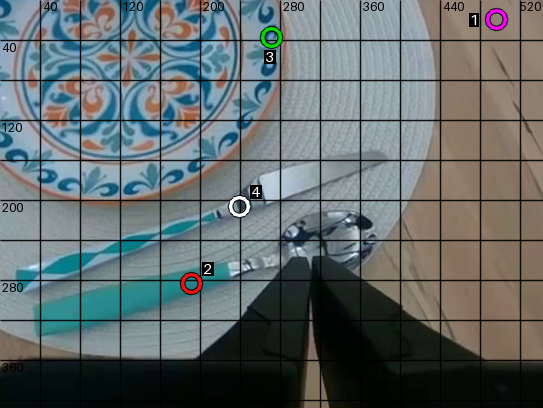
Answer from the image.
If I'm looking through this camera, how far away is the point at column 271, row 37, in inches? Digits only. 10.2
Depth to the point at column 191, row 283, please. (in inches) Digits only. 9.0
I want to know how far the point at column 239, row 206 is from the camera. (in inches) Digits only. 9.6
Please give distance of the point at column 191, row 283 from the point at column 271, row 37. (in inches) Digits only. 6.2
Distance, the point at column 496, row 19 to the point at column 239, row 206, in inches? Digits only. 8.5
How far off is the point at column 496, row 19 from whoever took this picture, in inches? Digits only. 10.9
